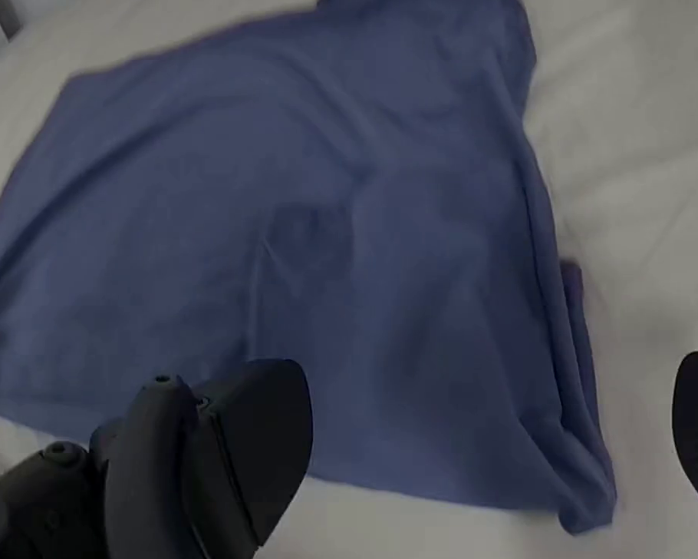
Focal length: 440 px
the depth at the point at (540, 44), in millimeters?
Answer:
305 millimeters.
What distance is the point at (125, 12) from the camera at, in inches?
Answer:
28.0 inches.
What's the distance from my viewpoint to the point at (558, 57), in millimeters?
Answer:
291 millimeters.
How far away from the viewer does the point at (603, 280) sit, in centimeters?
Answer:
20.7 centimeters.
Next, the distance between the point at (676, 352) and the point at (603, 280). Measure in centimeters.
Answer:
5.7 centimeters.
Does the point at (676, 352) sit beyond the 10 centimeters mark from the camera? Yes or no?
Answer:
Yes.
